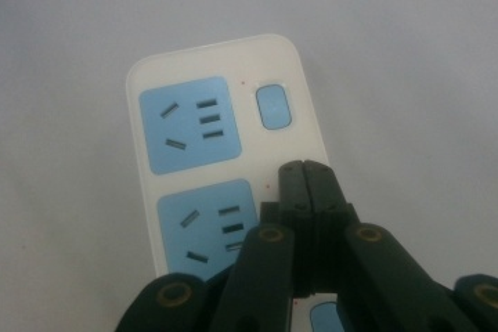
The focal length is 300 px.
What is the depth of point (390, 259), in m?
0.062
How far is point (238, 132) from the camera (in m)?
0.115
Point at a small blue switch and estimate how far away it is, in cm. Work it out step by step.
Location: (271, 98)
Endpoints: (268, 86), (279, 128)
Size in the image = √((279 − 268)² + (128 − 86)²) = 43 px
Physical size ≈ 1.7 cm
Depth = focal length × physical size / size in the image = 300 × 1.7 / 43 = 11.9 cm
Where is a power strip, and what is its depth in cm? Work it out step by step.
Location: (222, 114)
Endpoints: (140, 174), (321, 140)
Size in the image = √((321 − 140)² + (174 − 140)²) = 184 px
Physical size ≈ 6.9 cm
Depth = focal length × physical size / size in the image = 300 × 6.9 / 184 = 11.2 cm
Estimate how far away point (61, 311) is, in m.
0.128
